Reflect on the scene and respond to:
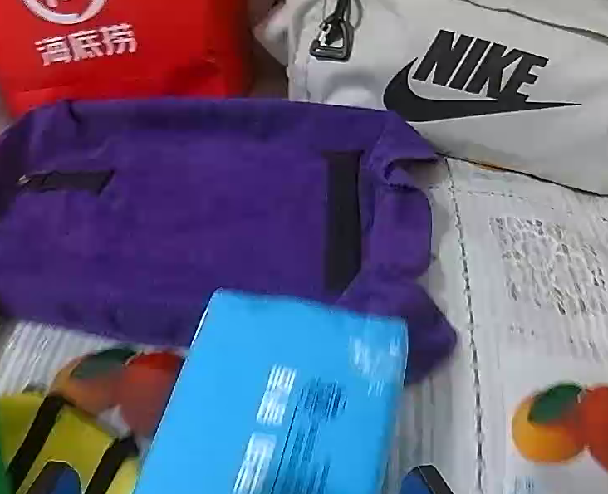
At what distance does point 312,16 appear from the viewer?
0.383 m

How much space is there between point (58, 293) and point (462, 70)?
304mm

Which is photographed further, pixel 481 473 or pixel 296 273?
pixel 296 273

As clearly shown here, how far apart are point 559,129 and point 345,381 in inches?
10.82

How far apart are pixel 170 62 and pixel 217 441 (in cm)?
32.5

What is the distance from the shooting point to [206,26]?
373 millimetres

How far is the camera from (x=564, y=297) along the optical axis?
29.1cm

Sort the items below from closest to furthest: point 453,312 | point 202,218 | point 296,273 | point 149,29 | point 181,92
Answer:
point 453,312
point 296,273
point 202,218
point 149,29
point 181,92

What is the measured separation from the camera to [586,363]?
255mm

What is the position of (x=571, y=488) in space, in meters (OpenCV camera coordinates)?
(0.134, 0.109, 0.203)

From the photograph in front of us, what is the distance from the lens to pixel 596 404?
0.235 m

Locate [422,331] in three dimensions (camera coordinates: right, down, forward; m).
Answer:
(0.063, 0.043, 0.262)

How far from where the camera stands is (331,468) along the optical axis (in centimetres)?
16.1

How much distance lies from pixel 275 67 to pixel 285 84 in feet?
0.119

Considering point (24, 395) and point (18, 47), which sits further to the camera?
point (18, 47)

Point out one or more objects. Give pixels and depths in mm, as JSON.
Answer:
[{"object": "blue box", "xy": [263, 486], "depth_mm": 157}, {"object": "beige Nike bag", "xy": [487, 55], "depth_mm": 334}, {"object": "fruit-print tablecloth", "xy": [602, 286], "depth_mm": 296}, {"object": "purple soft bag", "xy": [179, 211], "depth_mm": 349}]

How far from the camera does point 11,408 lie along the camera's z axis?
0.212 m

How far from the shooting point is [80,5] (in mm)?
358
